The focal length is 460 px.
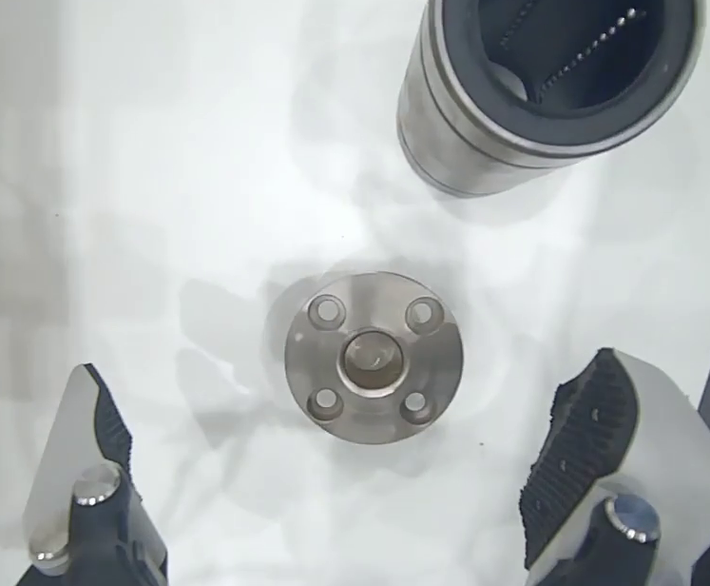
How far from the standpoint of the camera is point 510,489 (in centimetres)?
16.5

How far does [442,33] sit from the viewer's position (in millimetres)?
87

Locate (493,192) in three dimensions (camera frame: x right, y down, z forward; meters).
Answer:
(0.043, -0.032, 0.148)

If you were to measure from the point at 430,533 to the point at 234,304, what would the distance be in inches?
4.55

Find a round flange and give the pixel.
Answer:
[373, 359]

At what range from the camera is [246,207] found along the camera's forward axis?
15.8 cm

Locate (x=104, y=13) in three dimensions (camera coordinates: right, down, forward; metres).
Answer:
(-0.084, -0.094, 0.154)

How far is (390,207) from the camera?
157mm

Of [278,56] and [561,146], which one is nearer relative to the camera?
[561,146]

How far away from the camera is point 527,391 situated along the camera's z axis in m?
0.161

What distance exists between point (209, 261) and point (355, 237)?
52mm

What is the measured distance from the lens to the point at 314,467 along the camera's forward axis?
0.544ft

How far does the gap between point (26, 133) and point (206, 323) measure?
0.092 metres

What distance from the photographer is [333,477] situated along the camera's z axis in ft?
0.544

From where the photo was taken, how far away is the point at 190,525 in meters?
0.170

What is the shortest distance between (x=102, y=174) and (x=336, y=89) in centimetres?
8.6

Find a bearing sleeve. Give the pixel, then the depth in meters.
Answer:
(548, 42), 0.127 meters

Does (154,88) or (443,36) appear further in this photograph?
(154,88)

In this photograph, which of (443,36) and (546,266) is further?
(546,266)
